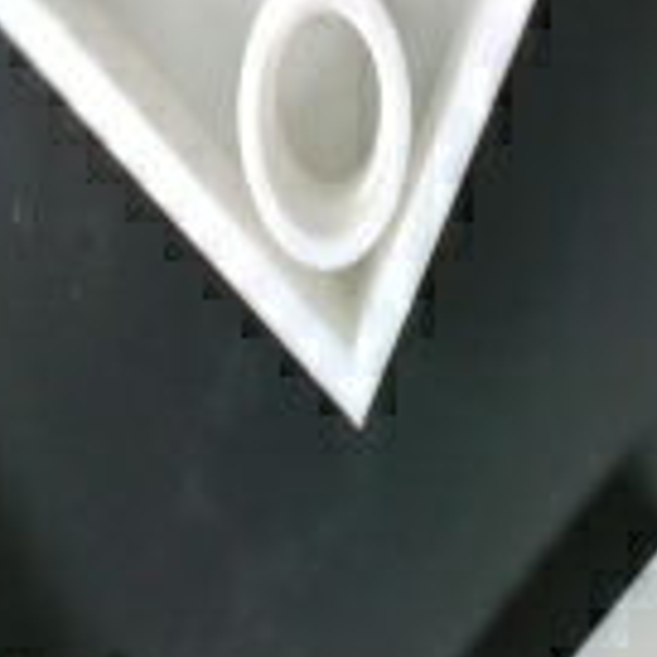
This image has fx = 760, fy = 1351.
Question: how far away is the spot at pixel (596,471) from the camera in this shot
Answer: approximately 18.7 centimeters

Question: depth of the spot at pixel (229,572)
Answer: approximately 19.3 centimeters

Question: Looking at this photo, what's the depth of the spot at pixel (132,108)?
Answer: approximately 14.9 centimeters

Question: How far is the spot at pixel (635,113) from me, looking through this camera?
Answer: approximately 17.3 centimeters

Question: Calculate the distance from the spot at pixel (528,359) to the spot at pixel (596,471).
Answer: approximately 2.5 centimeters

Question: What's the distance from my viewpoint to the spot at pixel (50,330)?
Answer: approximately 18.5 centimeters

